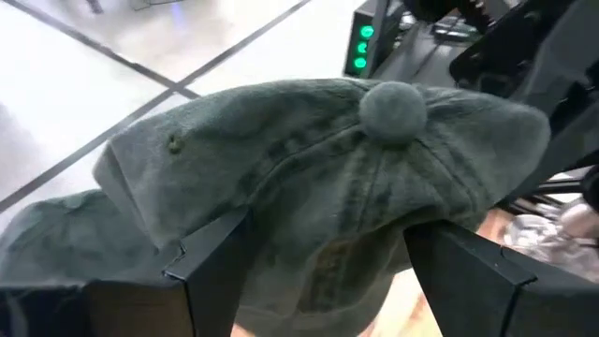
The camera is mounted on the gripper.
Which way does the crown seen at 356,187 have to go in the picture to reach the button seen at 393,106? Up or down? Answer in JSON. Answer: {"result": "up"}
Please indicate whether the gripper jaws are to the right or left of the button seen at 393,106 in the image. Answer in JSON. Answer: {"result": "left"}
